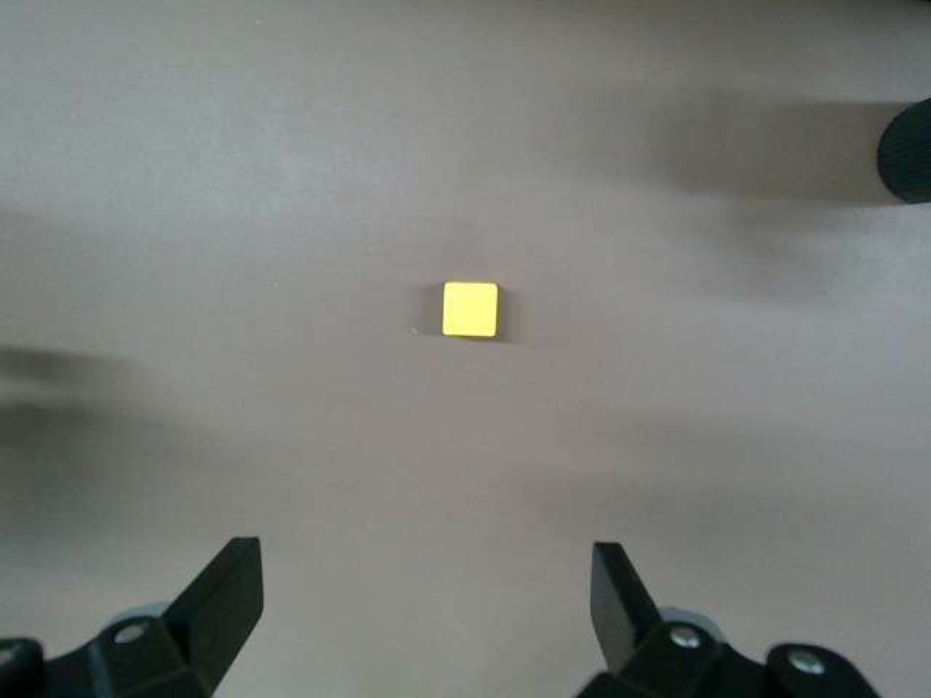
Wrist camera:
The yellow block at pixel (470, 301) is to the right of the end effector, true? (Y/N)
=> Y
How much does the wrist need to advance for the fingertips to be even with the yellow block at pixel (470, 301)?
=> Close to 0.373 metres.
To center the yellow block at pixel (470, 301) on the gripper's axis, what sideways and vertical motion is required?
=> Shift 0.016 metres to the right and 0.063 metres up.
